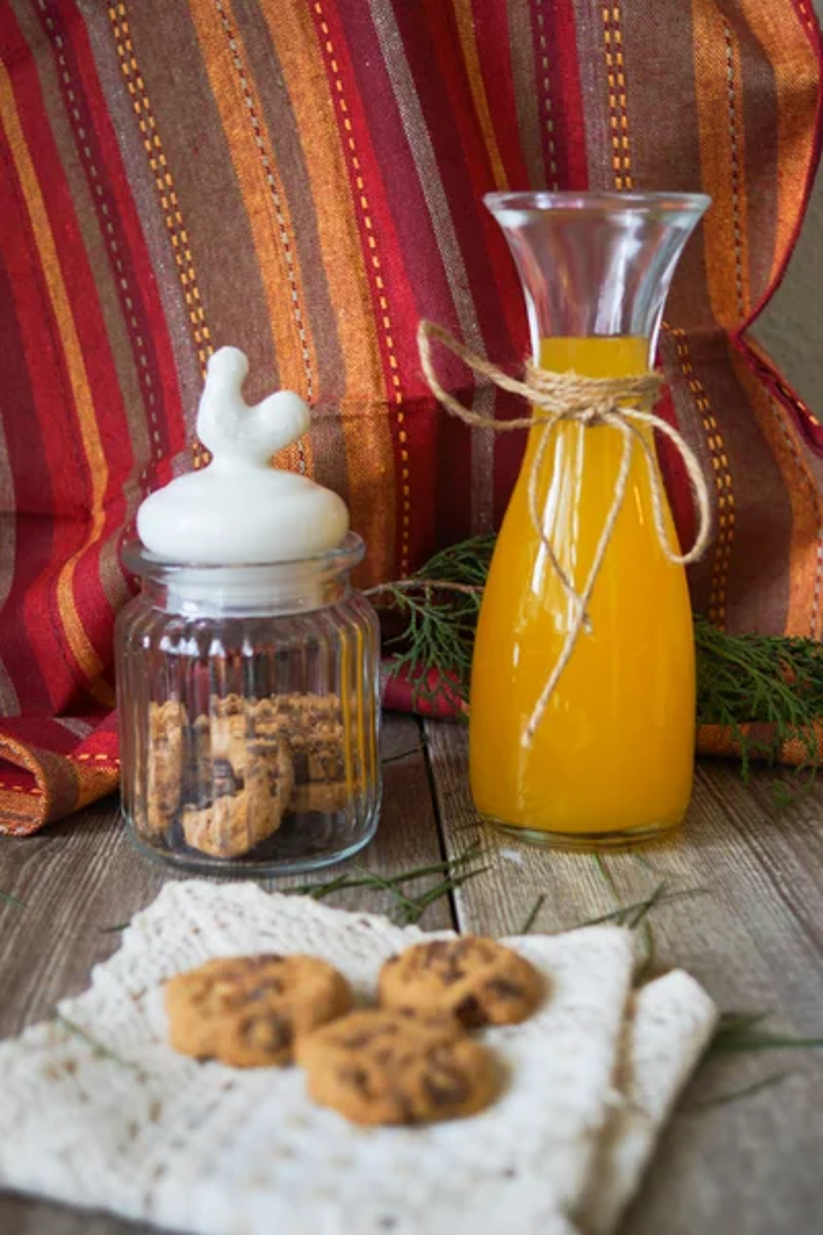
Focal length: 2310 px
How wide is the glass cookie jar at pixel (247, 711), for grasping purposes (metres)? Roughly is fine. 0.08
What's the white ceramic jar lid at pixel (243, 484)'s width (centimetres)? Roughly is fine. 7
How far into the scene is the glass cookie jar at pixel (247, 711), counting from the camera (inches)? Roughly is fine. 29
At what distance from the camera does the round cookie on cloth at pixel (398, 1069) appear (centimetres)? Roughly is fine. 59
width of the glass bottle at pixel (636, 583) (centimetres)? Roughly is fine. 6
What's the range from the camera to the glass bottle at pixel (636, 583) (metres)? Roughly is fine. 0.76
